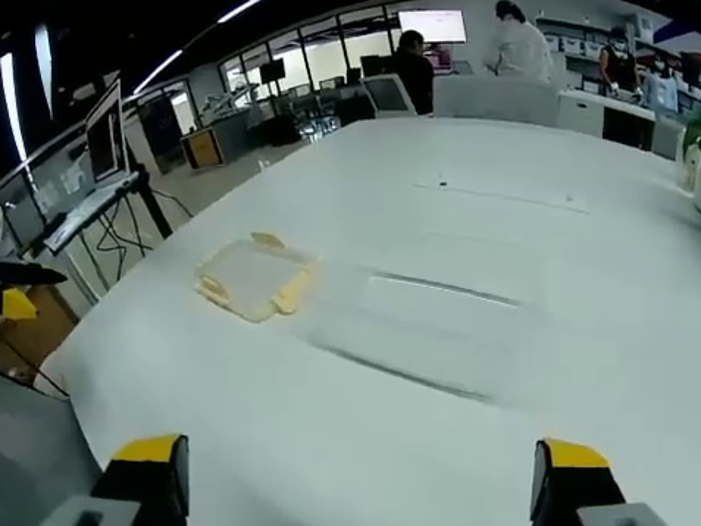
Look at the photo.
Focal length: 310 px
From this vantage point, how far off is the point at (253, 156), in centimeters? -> 471.6cm
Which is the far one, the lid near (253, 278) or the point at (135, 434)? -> The lid near (253, 278)
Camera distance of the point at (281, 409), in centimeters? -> 22.2cm
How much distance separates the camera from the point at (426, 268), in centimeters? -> 32.4cm
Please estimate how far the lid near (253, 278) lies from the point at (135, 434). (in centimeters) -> 23.4cm
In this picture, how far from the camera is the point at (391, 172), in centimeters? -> 57.7cm
